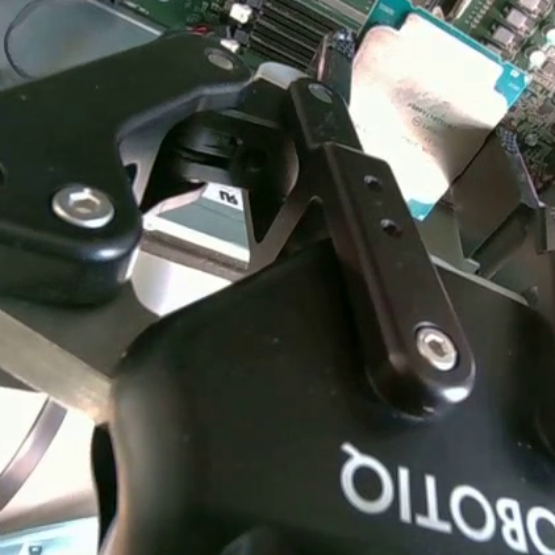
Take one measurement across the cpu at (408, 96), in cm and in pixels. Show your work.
Actual span: about 3.9 cm
Opposite edges: (357, 56), (476, 149)
Span in the image = sqrt((476 - 357)^2 + (149 - 56)^2) = 151 px
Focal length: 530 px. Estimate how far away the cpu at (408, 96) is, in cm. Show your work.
Distance = focal length * actual span / span in the image = 530 * 3.9 / 151 = 13.7 cm
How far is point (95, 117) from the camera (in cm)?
7.1
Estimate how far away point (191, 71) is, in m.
0.088
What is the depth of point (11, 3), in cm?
23.9
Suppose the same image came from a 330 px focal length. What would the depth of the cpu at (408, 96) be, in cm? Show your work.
Distance = focal length * actual span / span in the image = 330 * 3.9 / 151 = 8.5 cm
